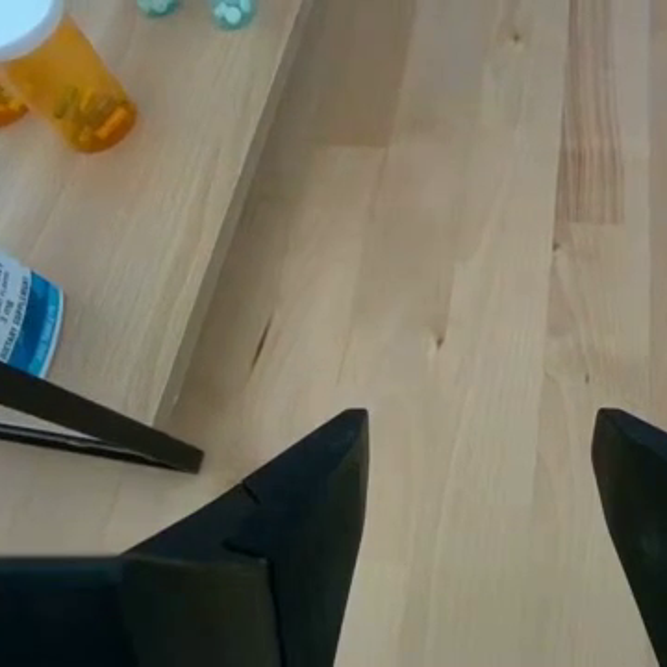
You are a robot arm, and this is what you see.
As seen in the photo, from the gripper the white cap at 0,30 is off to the left.
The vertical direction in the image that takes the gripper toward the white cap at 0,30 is up.
